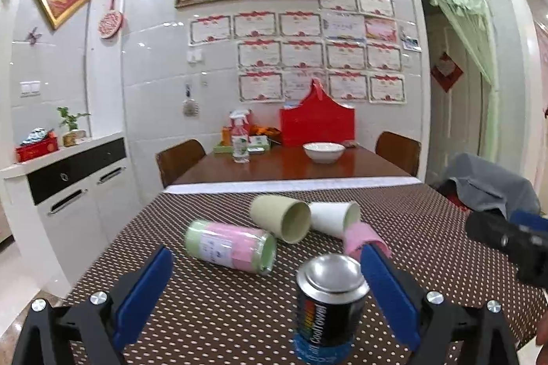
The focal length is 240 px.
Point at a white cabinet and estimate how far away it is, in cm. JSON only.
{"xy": [78, 183], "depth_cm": 103.7}
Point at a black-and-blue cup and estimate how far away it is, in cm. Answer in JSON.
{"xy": [327, 307], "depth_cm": 16.6}
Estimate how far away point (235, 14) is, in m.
1.270
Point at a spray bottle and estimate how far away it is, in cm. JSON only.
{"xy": [239, 137], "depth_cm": 100.5}
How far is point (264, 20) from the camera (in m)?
1.284
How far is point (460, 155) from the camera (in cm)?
72.5
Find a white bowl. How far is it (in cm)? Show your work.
Position in the image: (323, 151)
Edges: (305, 153), (343, 153)
Apparent span = 343 − 305 = 38 px
Physical span ≈ 15.5 cm
Depth = focal length × physical span ÷ apparent span = 240 × 15.5 ÷ 38 = 97.9 cm
